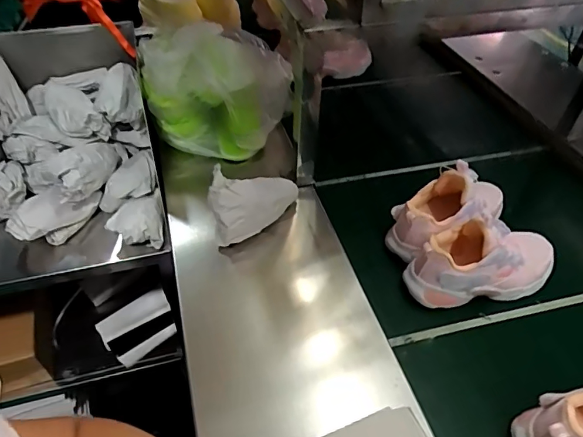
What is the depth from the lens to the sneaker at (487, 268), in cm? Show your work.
Opposite edges: (402, 272), (554, 255)
True size parallel to the image plane ≈ 20.4 cm
Size in pixels = √((554 - 402)² + (272 - 255)²) = 153 px
Focal length ≈ 440 px
Distance from the camera = focal length × true size / size in pixels = 440 × 20.4 / 153 = 58.7 cm
